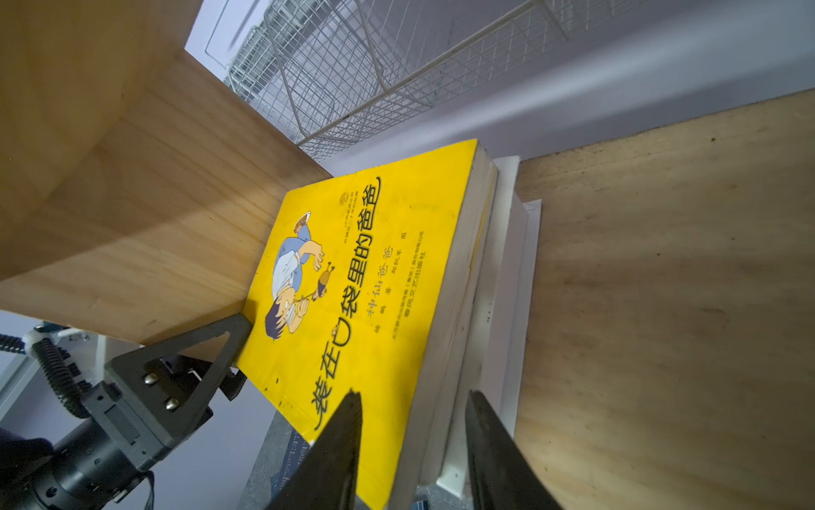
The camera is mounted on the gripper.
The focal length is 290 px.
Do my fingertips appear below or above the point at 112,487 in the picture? above
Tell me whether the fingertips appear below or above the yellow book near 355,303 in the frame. below
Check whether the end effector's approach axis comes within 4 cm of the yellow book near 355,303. yes
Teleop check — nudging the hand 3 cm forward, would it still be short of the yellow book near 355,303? yes
